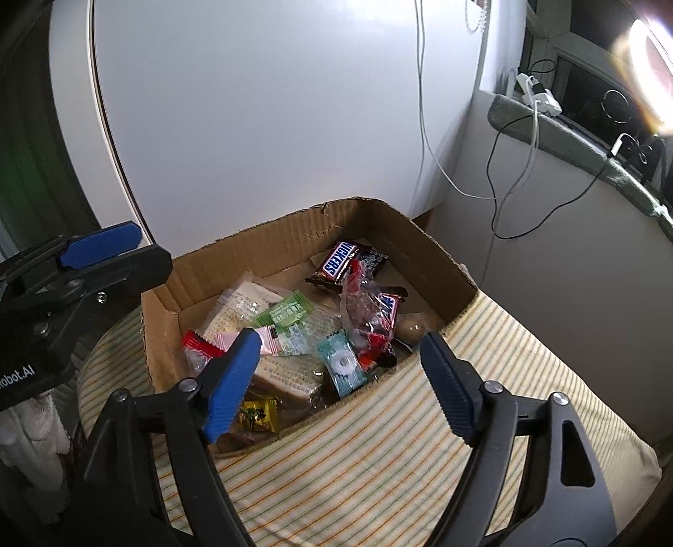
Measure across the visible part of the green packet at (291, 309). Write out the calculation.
Real size: about 4.0 cm
Edge pixels: (266, 326), (307, 299)
Size in pixels = sqrt((307 - 266)^2 + (326 - 299)^2) = 49 px
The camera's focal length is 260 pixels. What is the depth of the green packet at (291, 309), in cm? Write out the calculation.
Depth = focal length * real size / size in pixels = 260 * 4.0 / 49 = 21.2 cm
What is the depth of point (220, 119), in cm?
19.5
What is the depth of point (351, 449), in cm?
16.4
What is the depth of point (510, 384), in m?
0.193
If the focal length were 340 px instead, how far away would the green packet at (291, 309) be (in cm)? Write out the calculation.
Depth = focal length * real size / size in pixels = 340 * 4.0 / 49 = 27.8 cm
